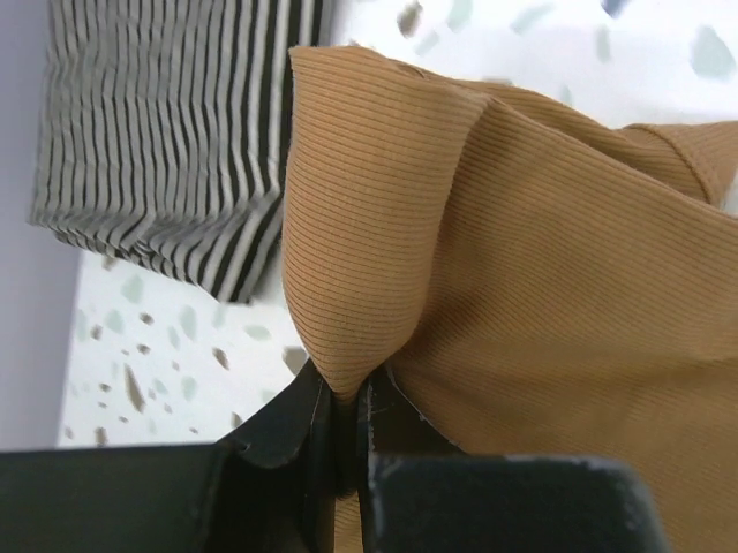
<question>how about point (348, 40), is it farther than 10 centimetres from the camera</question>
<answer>yes</answer>
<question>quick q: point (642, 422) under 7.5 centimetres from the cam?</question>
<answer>no</answer>
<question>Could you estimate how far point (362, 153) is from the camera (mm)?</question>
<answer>89</answer>
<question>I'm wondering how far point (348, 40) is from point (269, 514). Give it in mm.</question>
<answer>196</answer>
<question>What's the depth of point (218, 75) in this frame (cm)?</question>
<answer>20.7</answer>
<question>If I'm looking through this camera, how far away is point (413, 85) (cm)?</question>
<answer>8.5</answer>
